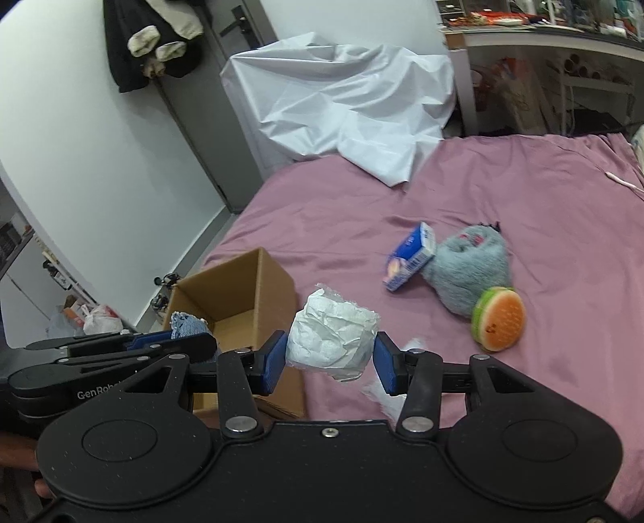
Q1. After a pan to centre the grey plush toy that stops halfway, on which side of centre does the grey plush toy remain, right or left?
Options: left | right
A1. right

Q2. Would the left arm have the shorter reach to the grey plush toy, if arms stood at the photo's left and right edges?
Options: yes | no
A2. no

